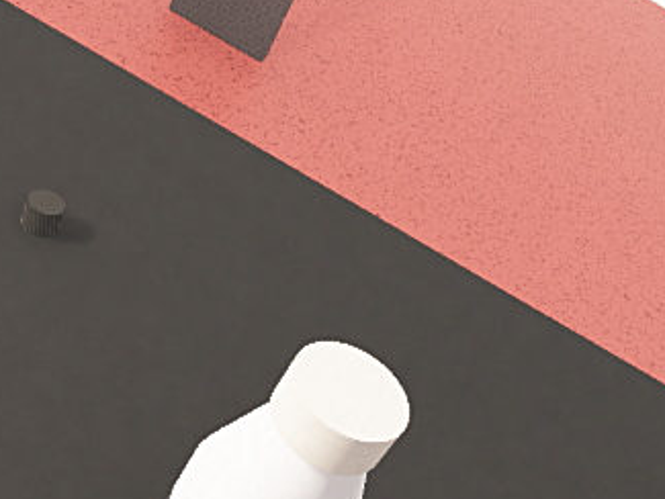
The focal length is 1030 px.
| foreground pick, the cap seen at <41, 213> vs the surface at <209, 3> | the cap seen at <41, 213> |
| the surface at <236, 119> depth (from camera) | 2.4 metres |
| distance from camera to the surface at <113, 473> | 0.4 metres |
